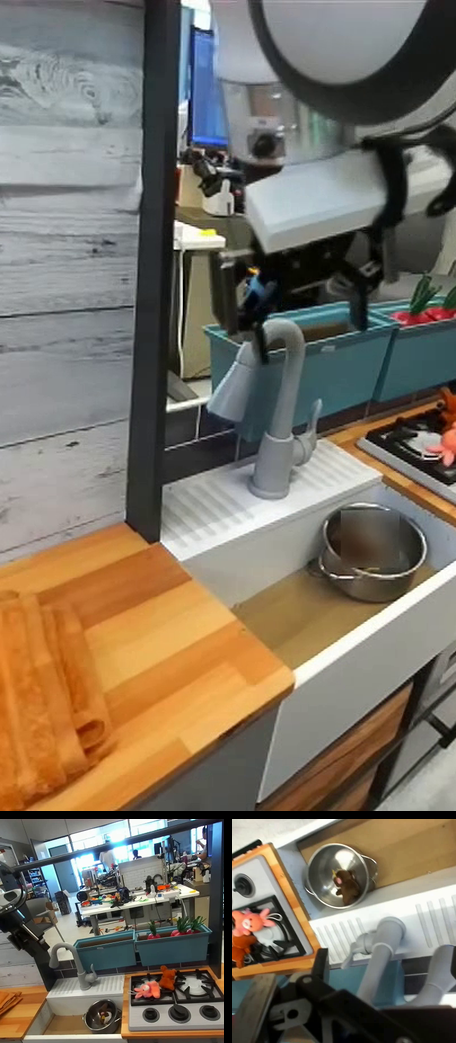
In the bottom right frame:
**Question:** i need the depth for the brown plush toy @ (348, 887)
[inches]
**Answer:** 17.5

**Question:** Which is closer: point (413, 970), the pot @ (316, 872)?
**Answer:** point (413, 970)

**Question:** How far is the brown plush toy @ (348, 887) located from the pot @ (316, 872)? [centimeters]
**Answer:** 7.3

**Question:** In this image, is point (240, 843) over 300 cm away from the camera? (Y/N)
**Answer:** N

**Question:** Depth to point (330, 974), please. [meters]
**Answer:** 0.408

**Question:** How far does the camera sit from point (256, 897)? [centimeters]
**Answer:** 46.6

